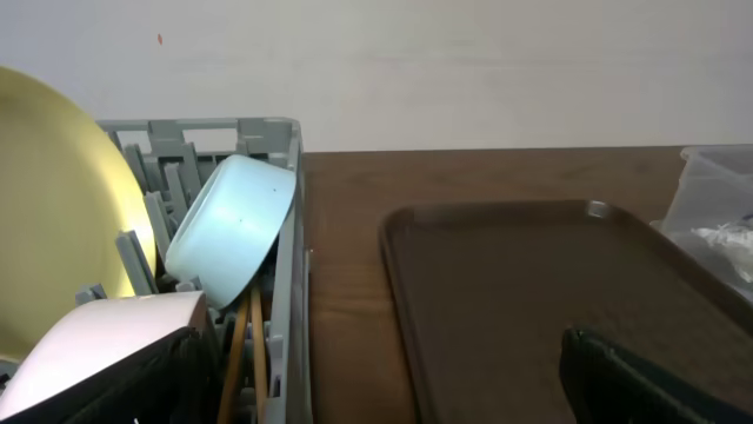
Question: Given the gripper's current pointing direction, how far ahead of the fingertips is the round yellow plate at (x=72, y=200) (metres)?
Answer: Estimated 0.184m.

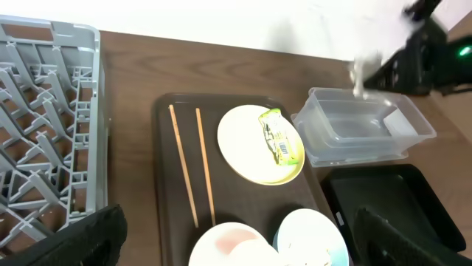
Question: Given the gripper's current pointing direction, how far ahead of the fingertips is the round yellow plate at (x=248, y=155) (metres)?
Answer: Estimated 0.328m.

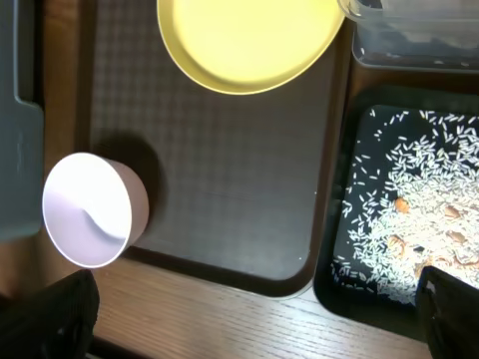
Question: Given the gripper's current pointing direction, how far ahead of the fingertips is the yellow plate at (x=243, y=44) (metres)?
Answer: Estimated 0.263m.

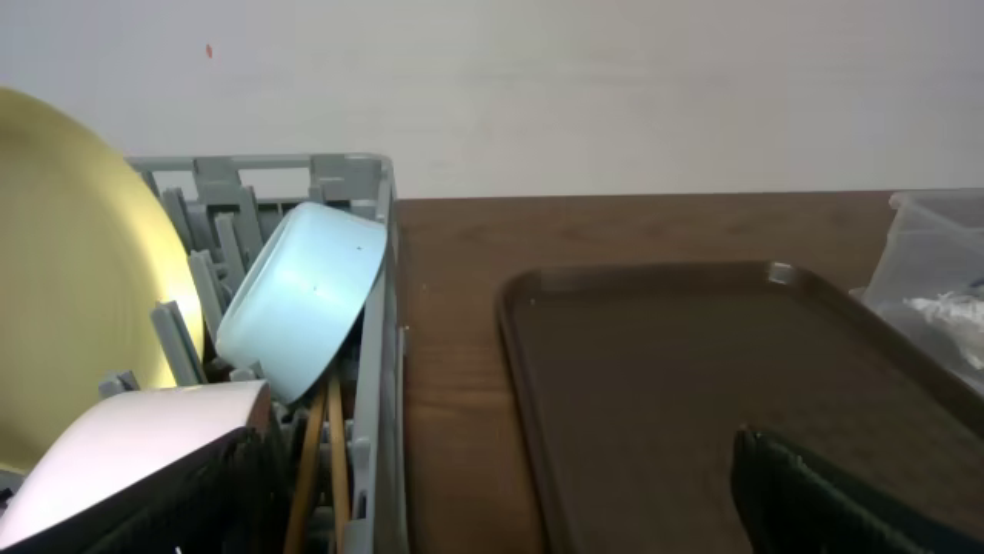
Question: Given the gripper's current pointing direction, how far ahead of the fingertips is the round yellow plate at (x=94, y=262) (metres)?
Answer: Estimated 0.183m.

